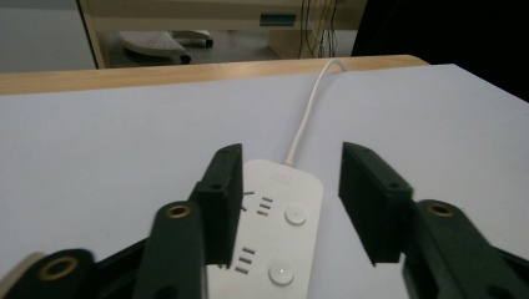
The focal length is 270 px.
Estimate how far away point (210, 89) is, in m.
0.362
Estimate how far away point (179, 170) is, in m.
0.246
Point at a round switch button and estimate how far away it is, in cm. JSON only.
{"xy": [281, 269], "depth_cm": 15.6}
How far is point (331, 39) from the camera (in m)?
1.531
